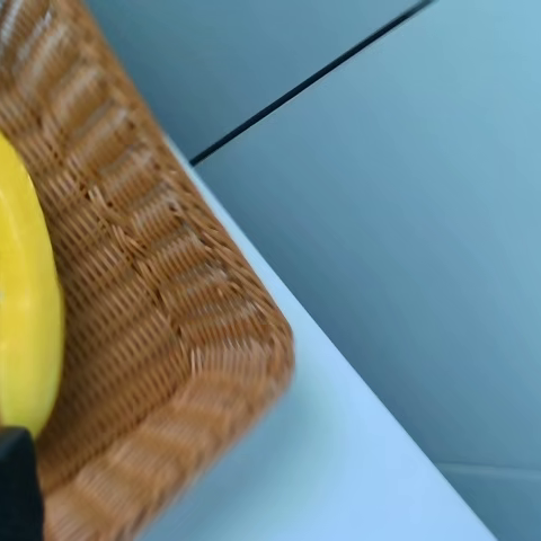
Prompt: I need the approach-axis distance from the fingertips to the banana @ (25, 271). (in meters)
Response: About 0.228 m.

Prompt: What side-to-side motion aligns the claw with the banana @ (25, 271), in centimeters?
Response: Looks like 13.3 cm to the left.

